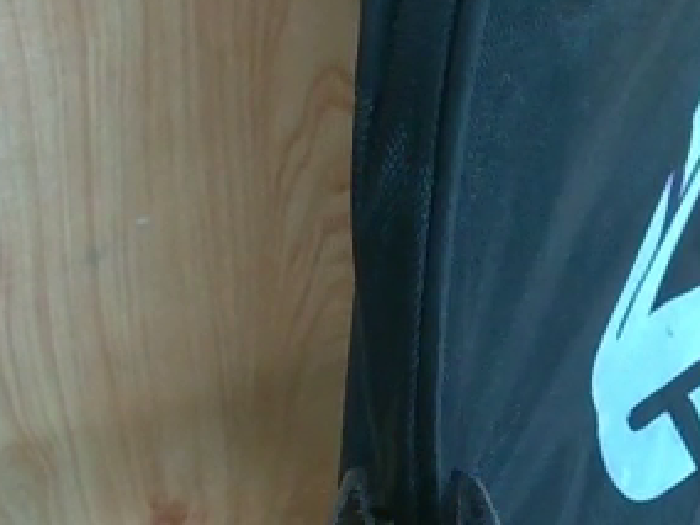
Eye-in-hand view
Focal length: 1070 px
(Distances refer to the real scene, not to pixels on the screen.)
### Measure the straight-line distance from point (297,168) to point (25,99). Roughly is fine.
6 centimeters.

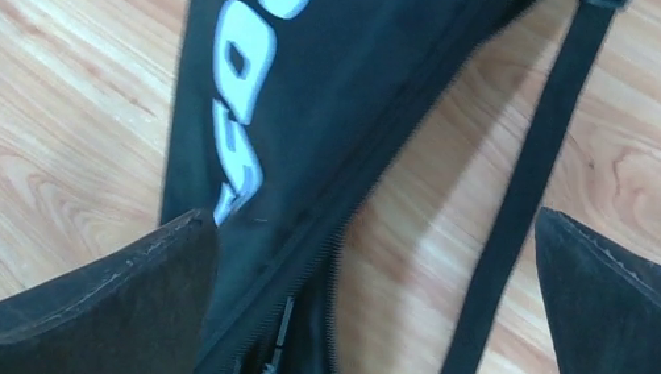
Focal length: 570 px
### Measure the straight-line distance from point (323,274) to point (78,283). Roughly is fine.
20 centimeters.

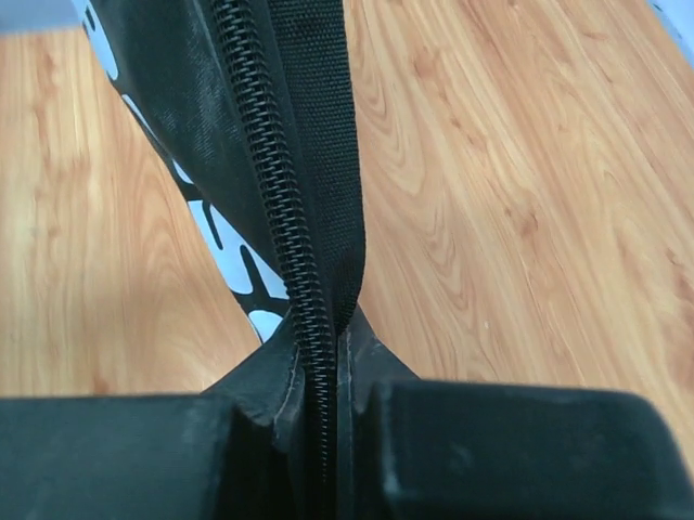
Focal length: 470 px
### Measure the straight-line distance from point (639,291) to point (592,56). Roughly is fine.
25 centimeters.

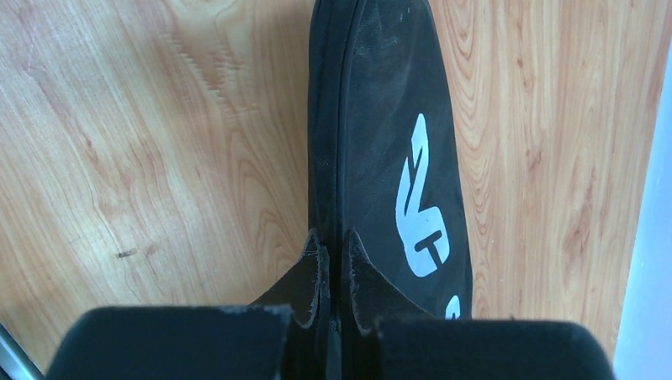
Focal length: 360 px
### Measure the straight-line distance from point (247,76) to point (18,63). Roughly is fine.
12 centimeters.

